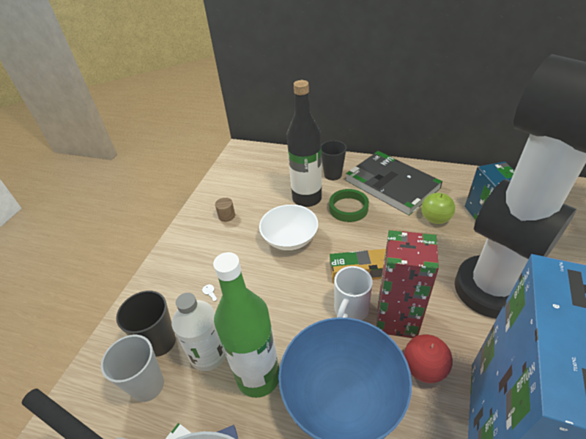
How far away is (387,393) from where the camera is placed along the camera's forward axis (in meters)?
0.619

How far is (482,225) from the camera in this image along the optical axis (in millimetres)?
637

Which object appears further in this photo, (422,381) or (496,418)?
(422,381)

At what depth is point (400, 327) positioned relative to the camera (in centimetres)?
68.8

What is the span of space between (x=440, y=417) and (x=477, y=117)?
709 mm

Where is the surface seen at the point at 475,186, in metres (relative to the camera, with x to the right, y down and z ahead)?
(0.405, -0.074, 0.879)

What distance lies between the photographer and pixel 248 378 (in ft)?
1.961

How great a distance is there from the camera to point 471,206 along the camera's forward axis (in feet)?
2.983

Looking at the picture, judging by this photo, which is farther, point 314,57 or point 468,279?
point 314,57

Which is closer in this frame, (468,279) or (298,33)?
(468,279)

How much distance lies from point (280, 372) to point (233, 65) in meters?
0.817

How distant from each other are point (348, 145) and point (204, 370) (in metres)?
0.730

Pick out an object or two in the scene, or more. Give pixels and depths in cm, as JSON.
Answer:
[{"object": "cup", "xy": [130, 364], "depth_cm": 65.8}, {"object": "bottle", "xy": [198, 332], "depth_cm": 60.8}, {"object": "book", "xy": [393, 182], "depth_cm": 98.2}]

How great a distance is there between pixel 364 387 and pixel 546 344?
32.8 centimetres

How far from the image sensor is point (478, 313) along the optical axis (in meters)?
0.728

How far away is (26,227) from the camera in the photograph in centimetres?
211.1

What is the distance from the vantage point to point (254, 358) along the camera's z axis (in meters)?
0.558

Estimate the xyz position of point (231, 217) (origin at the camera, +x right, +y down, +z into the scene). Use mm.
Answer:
(-148, -4, 953)
